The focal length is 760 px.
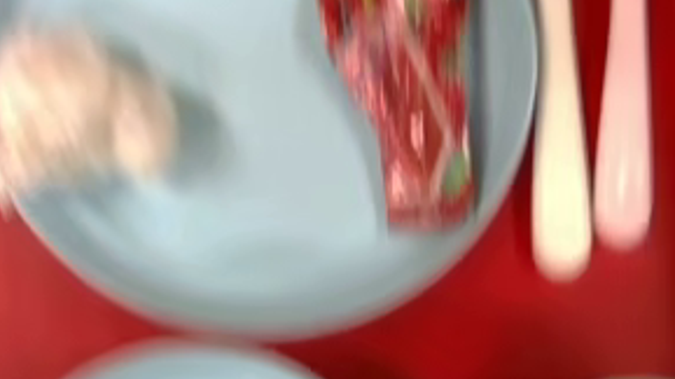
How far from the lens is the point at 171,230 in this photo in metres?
0.261

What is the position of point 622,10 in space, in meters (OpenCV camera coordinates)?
(0.104, -0.065, 0.274)

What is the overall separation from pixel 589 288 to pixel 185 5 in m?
0.176

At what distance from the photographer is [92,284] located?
0.261 meters

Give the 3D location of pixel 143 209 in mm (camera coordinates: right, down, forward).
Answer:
(-65, 7, 261)

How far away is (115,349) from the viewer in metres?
0.260

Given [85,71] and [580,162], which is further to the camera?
[580,162]

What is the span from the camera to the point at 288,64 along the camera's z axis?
27.0 cm

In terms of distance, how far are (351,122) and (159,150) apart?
68 millimetres

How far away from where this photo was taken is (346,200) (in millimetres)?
267

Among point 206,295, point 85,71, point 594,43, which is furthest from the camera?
point 594,43

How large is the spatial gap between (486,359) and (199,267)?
10.6 cm

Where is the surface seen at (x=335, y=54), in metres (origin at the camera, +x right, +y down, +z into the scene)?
(0.000, -0.046, 0.263)

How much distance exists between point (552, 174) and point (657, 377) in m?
0.087

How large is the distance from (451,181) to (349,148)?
38 millimetres

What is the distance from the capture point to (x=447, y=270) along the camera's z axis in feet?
0.886

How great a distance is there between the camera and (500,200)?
0.254m

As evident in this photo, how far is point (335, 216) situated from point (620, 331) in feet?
0.374

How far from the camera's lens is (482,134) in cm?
26.4

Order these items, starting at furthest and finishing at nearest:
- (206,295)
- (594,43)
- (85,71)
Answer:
(594,43) → (206,295) → (85,71)

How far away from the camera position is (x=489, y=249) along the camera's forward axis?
0.272m

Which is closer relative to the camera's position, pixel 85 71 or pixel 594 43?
pixel 85 71
